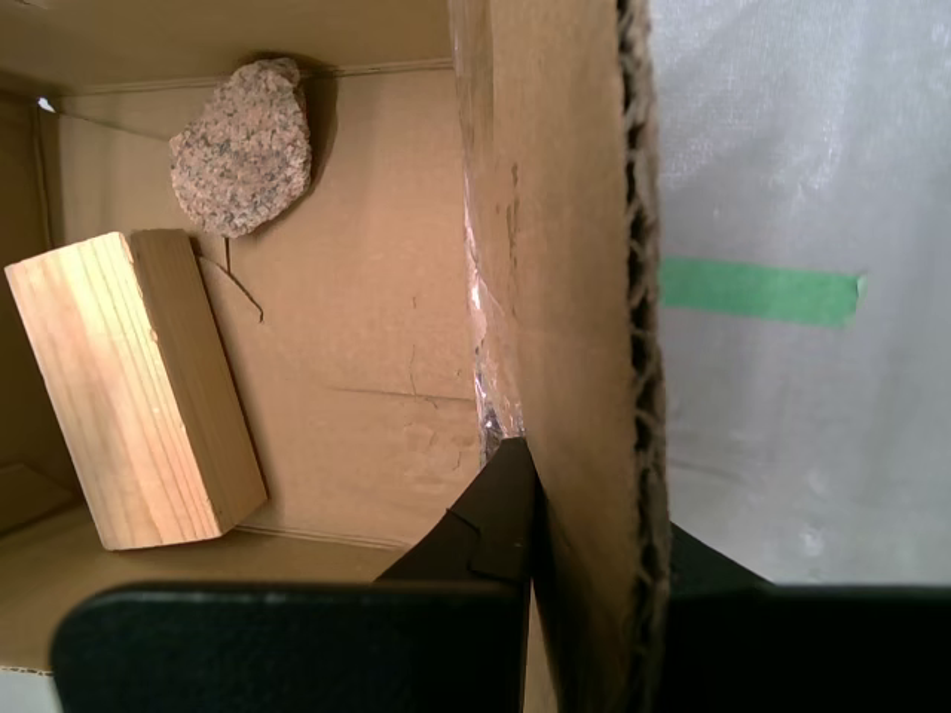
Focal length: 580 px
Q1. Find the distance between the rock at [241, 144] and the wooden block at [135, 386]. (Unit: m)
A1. The actual distance between the rock at [241, 144] and the wooden block at [135, 386] is close to 0.098m.

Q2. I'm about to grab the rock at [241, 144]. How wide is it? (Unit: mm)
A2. The rock at [241, 144] measures 54mm across.

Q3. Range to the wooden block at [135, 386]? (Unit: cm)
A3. The distance from the camera to the wooden block at [135, 386] is 21.5cm.

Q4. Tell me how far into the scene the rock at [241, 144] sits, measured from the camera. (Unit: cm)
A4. The rock at [241, 144] has a depth from the camera of 20.8cm.

